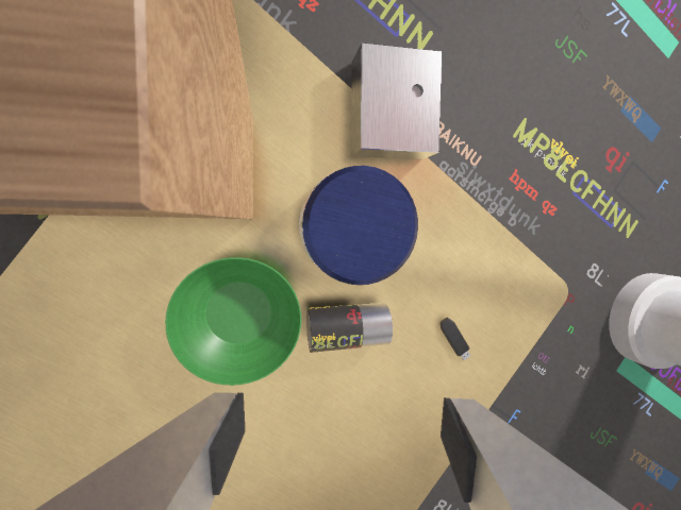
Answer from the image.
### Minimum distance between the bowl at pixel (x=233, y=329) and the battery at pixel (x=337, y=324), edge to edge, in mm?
roughly 6 millimeters

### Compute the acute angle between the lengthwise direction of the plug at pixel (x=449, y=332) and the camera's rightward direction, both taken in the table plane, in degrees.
roughly 57 degrees

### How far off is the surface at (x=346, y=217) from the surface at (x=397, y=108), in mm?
roughly 85 millimeters

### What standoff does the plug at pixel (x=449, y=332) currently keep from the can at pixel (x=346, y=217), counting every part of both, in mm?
roughly 71 millimeters

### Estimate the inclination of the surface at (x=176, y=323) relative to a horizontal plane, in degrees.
roughly 56 degrees

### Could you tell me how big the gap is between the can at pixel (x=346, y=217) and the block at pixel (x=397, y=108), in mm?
roughly 11 millimeters

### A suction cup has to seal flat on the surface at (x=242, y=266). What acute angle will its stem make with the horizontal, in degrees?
roughly 37 degrees

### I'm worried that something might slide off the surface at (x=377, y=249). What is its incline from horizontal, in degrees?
roughly 0 degrees

